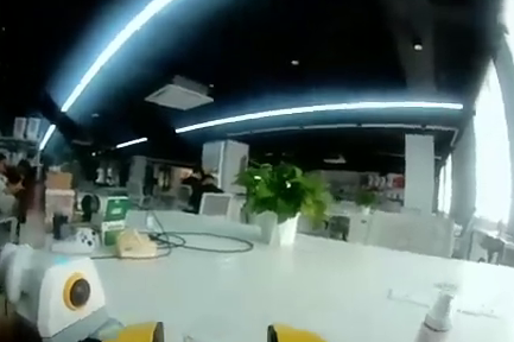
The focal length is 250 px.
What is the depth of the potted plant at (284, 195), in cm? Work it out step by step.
Real size ≈ 26.8 cm
Opposite edges: (256, 214), (317, 176)
Size in pixels = √((317 - 256)² + (214 - 176)²) = 72 px
Depth = focal length · real size / size in pixels = 250 · 26.8 / 72 = 93.1 cm
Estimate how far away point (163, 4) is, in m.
1.607
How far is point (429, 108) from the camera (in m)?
2.948
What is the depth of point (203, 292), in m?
0.462
